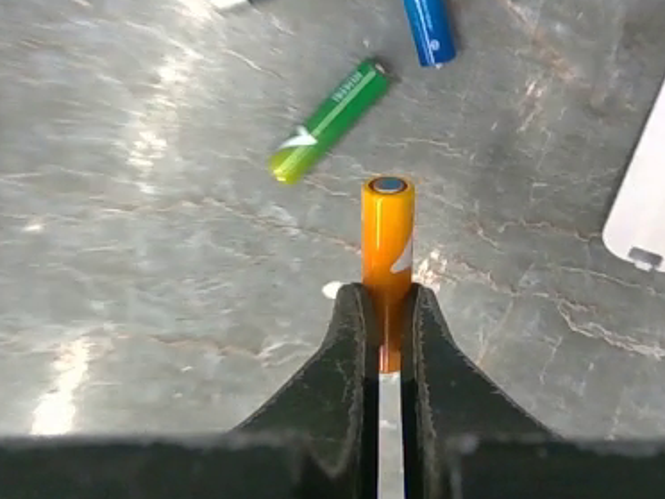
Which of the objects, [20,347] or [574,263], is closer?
[574,263]

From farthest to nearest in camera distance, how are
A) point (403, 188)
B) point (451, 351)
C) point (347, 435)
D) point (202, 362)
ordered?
point (202, 362) > point (403, 188) > point (451, 351) > point (347, 435)

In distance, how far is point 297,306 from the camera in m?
0.229

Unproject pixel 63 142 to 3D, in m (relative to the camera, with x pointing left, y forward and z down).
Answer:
(0.082, 0.221, -0.033)

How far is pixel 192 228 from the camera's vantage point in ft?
0.737

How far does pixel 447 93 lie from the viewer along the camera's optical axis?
0.641 ft

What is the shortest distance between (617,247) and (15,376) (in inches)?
8.18

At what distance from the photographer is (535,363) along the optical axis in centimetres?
22.3

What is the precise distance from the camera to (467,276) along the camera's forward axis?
0.706 feet

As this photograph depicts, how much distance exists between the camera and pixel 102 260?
23.5cm

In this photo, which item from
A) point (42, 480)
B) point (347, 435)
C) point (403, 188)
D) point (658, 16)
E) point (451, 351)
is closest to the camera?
point (42, 480)

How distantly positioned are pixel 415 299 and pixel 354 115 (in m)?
0.077

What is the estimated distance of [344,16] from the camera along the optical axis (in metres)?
0.192

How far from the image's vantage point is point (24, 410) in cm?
26.4

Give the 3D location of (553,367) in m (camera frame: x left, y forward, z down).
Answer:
(-0.072, 0.222, 0.038)

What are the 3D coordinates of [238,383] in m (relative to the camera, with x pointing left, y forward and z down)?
(0.031, 0.244, 0.045)

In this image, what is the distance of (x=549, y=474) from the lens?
0.038 meters

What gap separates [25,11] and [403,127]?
114 millimetres

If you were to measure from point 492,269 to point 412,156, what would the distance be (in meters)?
0.043

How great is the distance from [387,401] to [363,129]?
93 mm

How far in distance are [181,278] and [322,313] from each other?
0.154 feet

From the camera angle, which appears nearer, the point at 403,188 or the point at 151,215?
the point at 403,188

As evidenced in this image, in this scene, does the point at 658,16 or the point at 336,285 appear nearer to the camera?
the point at 658,16
